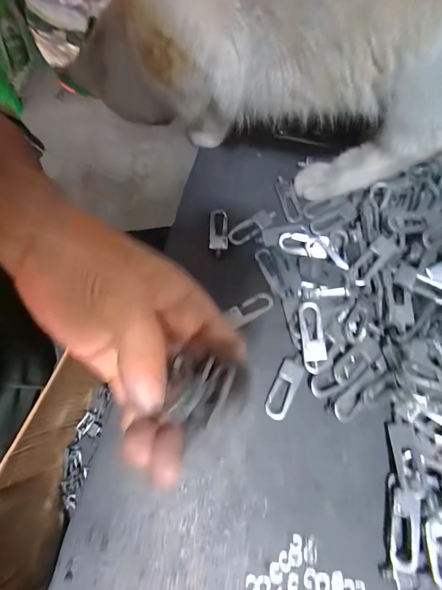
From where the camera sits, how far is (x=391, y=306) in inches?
8.42

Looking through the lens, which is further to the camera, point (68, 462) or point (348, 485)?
point (68, 462)

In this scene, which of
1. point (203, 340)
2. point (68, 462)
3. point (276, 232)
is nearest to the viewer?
point (203, 340)

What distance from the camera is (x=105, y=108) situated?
127.6 centimetres

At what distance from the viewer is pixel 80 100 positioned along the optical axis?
130.0 cm

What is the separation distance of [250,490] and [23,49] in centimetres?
166.7

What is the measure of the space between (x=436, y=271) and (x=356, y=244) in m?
0.057

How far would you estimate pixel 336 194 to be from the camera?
257mm

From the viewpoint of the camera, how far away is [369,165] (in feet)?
0.767

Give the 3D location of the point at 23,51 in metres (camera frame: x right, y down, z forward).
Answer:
(-0.767, -0.946, 1.201)

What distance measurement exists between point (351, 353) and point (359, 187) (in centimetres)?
13.5

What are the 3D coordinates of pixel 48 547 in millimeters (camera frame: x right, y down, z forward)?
(-197, 289, 353)

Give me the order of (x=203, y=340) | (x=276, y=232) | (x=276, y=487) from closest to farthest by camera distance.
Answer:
(x=203, y=340)
(x=276, y=487)
(x=276, y=232)

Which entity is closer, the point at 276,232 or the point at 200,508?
the point at 200,508

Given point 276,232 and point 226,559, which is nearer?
point 226,559

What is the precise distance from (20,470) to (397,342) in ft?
1.176

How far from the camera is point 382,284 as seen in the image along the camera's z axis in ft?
0.705

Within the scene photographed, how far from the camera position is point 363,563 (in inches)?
7.00

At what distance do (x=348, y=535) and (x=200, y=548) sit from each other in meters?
0.088

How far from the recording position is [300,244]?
0.241 m

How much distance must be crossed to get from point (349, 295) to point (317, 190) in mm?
97

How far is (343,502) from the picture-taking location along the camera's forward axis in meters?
0.188

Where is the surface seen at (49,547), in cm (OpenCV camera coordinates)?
(-19.7, 29.0, 35.5)
